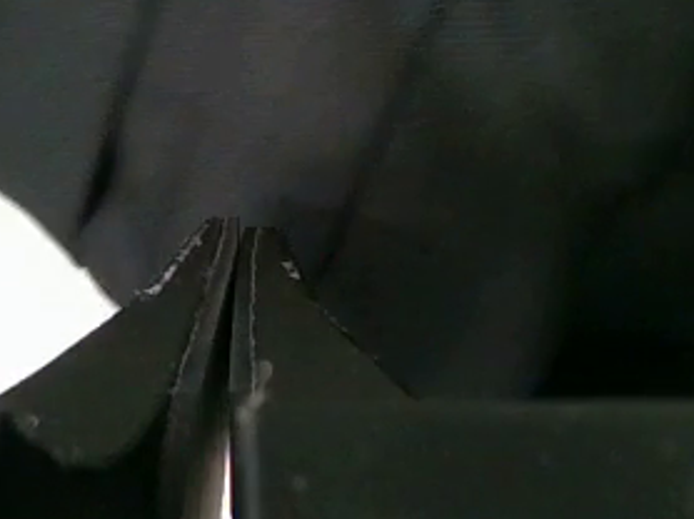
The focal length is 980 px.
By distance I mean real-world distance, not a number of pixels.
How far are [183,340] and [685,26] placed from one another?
75 millimetres

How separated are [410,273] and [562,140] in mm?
38

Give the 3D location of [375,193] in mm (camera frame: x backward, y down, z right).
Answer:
(-160, -11, 5)

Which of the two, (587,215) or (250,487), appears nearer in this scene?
(250,487)

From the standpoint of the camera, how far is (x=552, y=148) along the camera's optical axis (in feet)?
0.469

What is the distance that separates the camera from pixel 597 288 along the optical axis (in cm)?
16.0

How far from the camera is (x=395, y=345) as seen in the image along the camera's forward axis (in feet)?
0.583

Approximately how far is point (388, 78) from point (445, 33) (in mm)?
13

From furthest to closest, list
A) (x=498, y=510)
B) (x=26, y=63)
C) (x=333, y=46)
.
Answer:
(x=26, y=63)
(x=333, y=46)
(x=498, y=510)

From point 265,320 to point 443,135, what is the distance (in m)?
0.056

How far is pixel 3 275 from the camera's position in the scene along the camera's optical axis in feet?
0.854

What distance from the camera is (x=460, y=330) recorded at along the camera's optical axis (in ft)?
0.561

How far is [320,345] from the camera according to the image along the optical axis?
0.321 feet

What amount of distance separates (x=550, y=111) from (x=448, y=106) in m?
0.015

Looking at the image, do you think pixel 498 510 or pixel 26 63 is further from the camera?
pixel 26 63

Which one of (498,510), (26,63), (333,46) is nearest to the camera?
(498,510)

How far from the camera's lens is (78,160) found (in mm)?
191

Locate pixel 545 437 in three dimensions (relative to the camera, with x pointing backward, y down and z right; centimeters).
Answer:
(-3.6, 0.6, 0.7)

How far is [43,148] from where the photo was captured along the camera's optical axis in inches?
7.63

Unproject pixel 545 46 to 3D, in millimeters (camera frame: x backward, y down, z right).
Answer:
(-132, -29, 27)

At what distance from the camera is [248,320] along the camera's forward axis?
103 mm

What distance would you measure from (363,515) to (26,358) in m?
0.260

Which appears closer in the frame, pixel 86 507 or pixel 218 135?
pixel 86 507
